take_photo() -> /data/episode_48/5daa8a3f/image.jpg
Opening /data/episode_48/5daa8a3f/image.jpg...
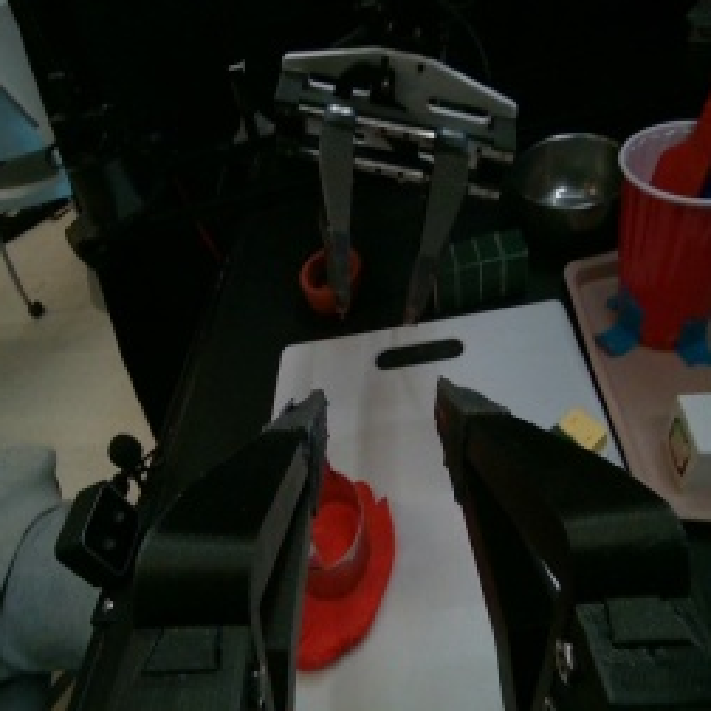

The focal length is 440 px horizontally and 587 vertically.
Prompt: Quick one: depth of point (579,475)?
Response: around 8.3 centimeters

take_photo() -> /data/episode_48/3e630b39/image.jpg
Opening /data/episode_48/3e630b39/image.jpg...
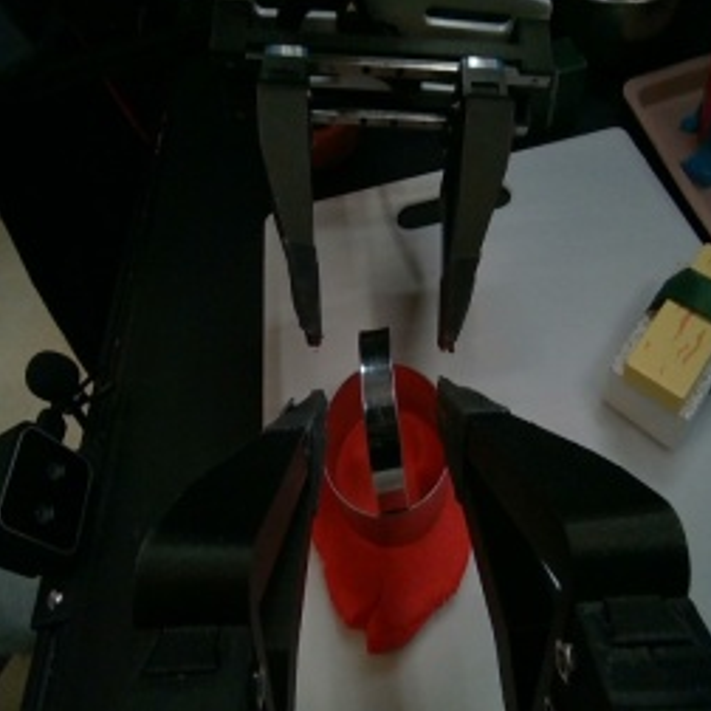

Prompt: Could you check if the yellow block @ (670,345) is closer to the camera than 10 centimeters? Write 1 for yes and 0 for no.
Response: 0

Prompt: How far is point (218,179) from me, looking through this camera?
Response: around 38.6 centimeters

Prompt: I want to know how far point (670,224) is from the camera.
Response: around 27.9 centimeters

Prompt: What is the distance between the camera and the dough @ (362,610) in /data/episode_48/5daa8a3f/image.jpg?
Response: around 28.0 centimeters

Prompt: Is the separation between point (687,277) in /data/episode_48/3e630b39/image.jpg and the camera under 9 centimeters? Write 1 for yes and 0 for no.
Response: 0

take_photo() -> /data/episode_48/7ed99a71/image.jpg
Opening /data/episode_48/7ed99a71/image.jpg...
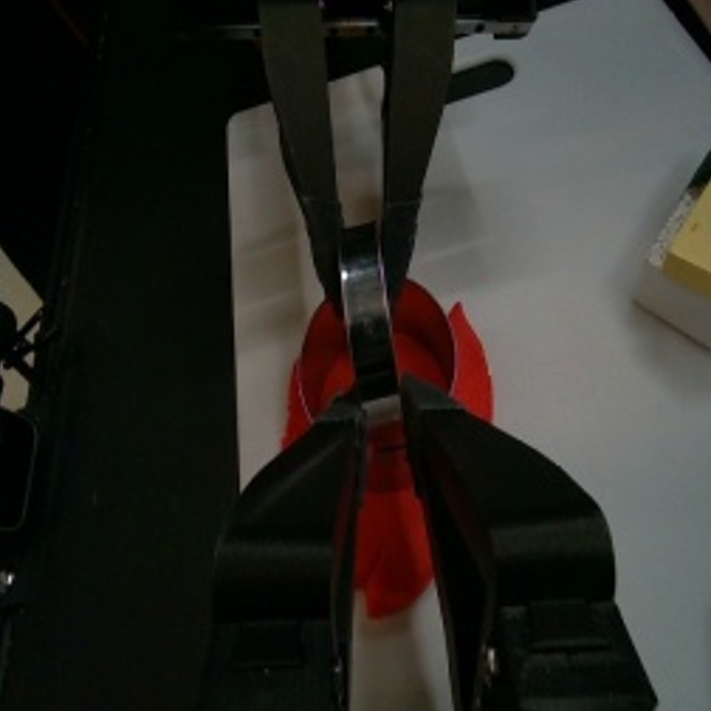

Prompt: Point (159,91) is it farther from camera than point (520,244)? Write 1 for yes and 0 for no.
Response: 1

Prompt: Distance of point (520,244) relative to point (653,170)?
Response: around 7.6 centimeters

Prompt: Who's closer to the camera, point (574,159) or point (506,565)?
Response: point (506,565)

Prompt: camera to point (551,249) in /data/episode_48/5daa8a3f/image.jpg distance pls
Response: around 44.2 centimeters

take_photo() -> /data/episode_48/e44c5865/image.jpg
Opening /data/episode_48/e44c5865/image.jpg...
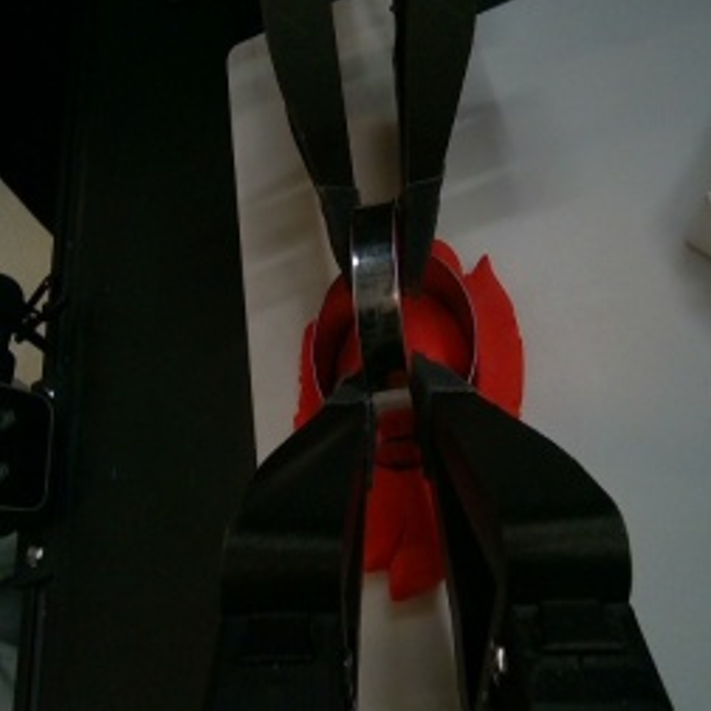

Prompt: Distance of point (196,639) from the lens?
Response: around 16.1 centimeters

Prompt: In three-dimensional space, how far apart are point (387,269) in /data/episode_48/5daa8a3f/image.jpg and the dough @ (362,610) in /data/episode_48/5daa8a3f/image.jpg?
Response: around 30.3 centimeters

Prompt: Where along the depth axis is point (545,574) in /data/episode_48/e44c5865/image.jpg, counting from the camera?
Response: around 7.0 centimeters

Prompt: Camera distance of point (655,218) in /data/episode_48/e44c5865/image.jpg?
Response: around 16.7 centimeters

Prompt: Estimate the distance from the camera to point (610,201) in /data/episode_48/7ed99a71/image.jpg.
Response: around 21.7 centimeters

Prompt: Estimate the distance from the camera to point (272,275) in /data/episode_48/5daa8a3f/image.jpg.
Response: around 56.2 centimeters

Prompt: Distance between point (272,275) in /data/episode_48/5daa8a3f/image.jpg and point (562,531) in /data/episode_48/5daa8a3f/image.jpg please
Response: around 51.8 centimeters

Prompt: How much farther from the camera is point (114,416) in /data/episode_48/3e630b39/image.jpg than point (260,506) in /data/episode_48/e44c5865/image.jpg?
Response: 19.3 centimeters

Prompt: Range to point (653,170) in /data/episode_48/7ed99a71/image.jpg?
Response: around 22.1 centimeters

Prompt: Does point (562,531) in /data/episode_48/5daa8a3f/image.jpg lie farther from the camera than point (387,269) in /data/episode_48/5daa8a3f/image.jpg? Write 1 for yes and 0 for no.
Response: 0

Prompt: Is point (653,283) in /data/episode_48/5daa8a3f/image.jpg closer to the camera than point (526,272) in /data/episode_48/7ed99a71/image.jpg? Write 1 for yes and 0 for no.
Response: 0

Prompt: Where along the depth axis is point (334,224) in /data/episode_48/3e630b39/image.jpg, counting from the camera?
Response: around 33.2 centimeters

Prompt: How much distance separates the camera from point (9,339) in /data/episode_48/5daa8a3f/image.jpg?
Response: around 184.3 centimeters

